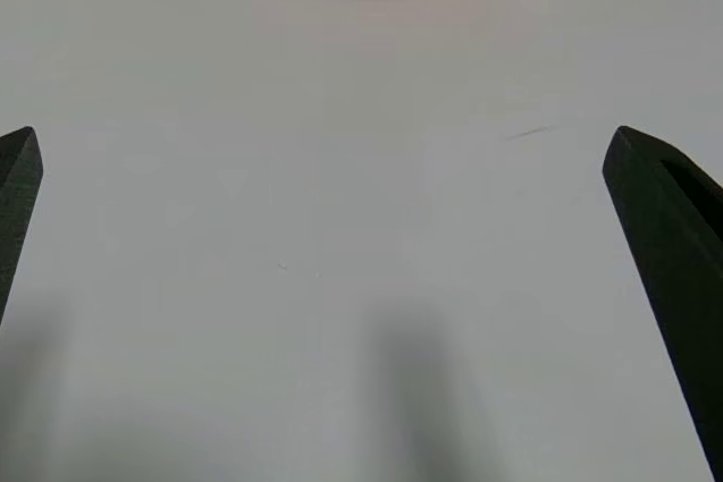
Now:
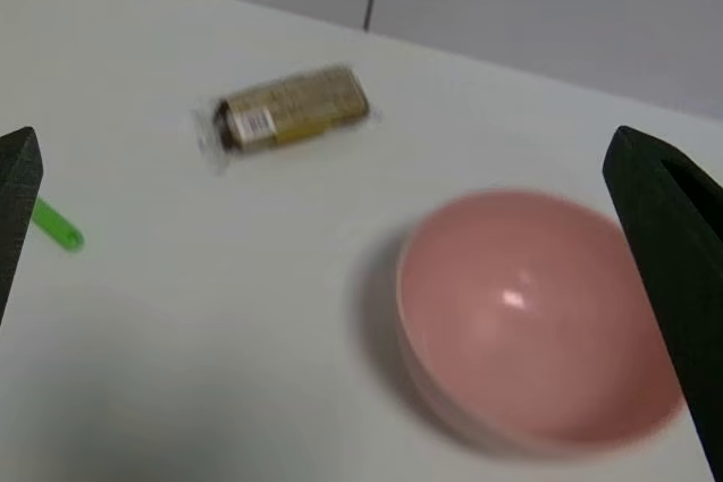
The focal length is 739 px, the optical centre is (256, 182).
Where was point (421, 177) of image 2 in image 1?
out of view
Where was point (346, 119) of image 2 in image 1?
out of view
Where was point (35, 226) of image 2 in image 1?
out of view
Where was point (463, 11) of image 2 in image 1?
out of view
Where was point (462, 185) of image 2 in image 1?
out of view
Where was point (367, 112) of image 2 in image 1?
out of view
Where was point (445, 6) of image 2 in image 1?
out of view
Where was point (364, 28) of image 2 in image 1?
out of view
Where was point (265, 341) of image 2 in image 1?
out of view
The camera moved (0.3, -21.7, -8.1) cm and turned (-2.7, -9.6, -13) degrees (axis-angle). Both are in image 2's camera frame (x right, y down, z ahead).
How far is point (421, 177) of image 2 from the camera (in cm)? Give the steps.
Same point in image 1: out of view, so can't triangulate
Depth ≈ 50.8 cm
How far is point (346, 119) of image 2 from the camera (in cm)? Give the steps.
Same point in image 1: out of view, so can't triangulate
Depth ≈ 51.8 cm
